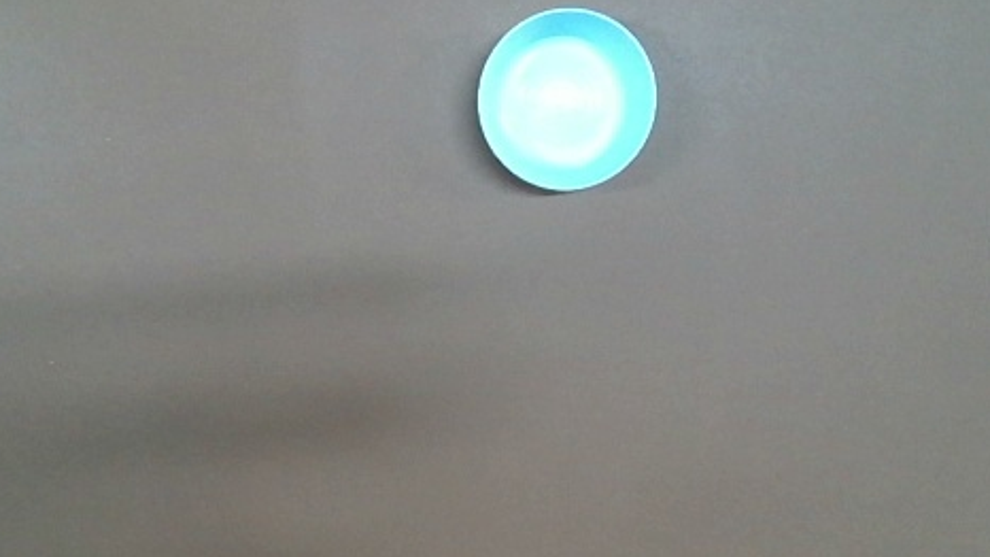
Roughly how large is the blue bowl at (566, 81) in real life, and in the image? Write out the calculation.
Real size ≈ 12.4 cm
Edge pixels: (567, 9), (567, 190)
Size in the image = 190 - 9 = 181 px
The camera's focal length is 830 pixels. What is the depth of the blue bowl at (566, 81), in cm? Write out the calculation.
Distance = focal length × real size / size in the image = 830 × 12.4 / 181 = 56.9 cm
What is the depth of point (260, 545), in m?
0.662
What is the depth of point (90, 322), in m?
0.635
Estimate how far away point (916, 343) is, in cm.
61.5
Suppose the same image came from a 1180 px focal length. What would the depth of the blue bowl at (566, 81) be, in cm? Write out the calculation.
Distance = focal length × real size / size in the image = 1180 × 12.4 / 181 = 80.8 cm
